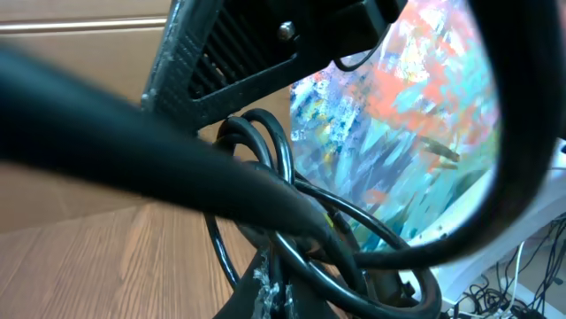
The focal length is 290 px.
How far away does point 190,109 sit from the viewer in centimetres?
10.5

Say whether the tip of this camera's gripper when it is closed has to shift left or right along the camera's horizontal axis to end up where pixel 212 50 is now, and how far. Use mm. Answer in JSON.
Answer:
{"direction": "left", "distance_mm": 26}

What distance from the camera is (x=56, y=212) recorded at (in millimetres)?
698

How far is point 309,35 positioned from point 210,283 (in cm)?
51.7

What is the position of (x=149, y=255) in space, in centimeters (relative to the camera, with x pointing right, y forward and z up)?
(-28.4, 60.1, -20.1)

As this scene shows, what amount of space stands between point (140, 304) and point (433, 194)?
1.106 metres

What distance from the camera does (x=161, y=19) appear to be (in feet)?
1.977

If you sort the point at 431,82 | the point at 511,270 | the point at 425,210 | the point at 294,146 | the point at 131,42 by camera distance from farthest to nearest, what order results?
the point at 511,270 > the point at 425,210 > the point at 431,82 > the point at 294,146 > the point at 131,42

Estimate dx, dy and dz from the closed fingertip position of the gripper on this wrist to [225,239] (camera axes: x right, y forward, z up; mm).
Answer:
(-129, 540, -142)

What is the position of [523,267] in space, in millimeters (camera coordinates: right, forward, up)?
(1097, 1297, -489)

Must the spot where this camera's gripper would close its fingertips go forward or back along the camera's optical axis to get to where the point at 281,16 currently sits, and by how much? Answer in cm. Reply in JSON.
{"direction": "forward", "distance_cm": 2.3}

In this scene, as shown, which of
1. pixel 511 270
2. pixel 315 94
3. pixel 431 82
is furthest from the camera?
pixel 511 270

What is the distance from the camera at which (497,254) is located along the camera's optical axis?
266 millimetres

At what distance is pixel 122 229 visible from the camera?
0.681 metres

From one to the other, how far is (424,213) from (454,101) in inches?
18.95

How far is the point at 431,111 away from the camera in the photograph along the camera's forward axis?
0.975m

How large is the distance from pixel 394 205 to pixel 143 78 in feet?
3.147

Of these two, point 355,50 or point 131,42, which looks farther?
point 131,42

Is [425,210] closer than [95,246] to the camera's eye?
No

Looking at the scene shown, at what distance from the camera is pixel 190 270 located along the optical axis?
1.836 ft

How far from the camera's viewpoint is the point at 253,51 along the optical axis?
118 mm

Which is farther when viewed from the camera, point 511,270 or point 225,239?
point 511,270

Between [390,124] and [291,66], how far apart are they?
0.890 meters

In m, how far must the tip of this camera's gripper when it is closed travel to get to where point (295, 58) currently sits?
0.084

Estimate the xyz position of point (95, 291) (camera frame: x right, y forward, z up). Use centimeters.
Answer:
(-34.8, 52.4, -24.2)

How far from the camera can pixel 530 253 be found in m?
1.252

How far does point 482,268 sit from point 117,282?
58.8 cm
